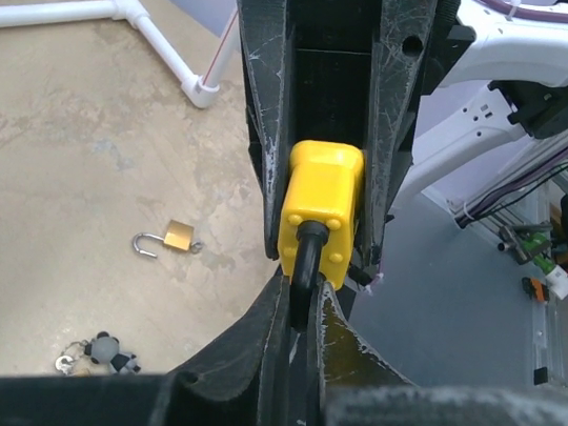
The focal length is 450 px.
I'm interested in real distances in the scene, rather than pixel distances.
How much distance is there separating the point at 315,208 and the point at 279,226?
2.6 cm

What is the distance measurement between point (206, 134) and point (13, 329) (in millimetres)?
370

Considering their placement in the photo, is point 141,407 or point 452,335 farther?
point 452,335

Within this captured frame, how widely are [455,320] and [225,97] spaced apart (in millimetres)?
545

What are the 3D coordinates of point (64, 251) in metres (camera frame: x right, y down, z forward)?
(-0.241, 0.043, 0.523)

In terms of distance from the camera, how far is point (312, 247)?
14.0 cm

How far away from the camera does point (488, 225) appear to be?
92.9 centimetres

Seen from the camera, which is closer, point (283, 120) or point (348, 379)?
point (348, 379)

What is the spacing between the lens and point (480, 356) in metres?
0.73

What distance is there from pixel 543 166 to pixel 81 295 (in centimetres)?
73.8

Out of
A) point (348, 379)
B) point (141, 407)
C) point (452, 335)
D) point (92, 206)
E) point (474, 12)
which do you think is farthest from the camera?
point (452, 335)

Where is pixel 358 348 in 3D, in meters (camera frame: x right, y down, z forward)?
(0.015, 0.027, 0.087)

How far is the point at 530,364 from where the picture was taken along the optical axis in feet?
2.57

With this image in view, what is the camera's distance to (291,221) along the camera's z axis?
0.479 ft

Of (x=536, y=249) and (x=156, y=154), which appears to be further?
(x=536, y=249)

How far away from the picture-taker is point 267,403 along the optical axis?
2.79 inches

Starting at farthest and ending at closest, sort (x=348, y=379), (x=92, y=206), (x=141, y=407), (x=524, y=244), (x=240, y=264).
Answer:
(x=524, y=244) > (x=240, y=264) > (x=92, y=206) > (x=348, y=379) > (x=141, y=407)

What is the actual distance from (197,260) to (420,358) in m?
0.37

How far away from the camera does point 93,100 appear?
64.2 centimetres

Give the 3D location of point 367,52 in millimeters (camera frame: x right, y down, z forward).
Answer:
(36, -70, 193)

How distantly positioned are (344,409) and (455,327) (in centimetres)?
78.6

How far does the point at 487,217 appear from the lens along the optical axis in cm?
92.4

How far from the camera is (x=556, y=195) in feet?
4.91
